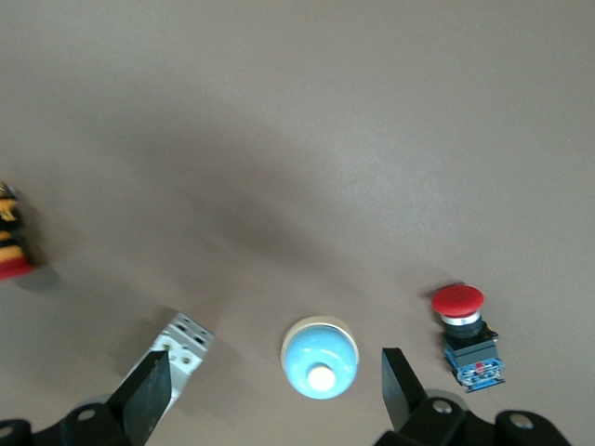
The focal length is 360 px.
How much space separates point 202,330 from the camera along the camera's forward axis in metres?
0.303

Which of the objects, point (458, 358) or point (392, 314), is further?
point (392, 314)

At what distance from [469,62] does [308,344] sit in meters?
0.245

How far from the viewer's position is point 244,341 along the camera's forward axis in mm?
309

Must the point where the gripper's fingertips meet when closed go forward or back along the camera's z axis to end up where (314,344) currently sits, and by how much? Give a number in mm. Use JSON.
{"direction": "forward", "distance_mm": 112}

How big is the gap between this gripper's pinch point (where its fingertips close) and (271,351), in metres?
0.155

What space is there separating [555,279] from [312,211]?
0.208m

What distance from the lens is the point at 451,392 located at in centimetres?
31.3

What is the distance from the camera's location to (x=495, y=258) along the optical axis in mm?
292

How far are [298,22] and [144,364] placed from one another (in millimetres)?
248

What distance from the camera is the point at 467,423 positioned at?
0.099 m

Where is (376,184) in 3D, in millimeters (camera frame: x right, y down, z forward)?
(61, -32, 284)

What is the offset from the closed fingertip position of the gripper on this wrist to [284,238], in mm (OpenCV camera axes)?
(-1, -49, 129)

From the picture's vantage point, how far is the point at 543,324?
300 mm

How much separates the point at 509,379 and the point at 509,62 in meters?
0.261

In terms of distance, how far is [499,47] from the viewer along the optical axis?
265 millimetres

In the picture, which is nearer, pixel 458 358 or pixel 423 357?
pixel 458 358

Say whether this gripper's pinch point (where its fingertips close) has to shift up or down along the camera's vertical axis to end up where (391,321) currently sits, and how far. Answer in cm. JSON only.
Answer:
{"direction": "down", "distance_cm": 2.2}

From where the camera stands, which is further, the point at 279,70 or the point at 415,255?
the point at 415,255

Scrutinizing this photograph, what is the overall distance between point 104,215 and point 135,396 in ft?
0.704

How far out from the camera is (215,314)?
30.5 cm

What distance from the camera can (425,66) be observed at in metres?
0.268

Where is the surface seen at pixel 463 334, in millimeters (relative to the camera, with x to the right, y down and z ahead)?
(125, 85, 274)

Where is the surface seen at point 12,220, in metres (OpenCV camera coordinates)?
(-0.228, -0.003, 0.283)

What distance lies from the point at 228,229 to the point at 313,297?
0.091 meters
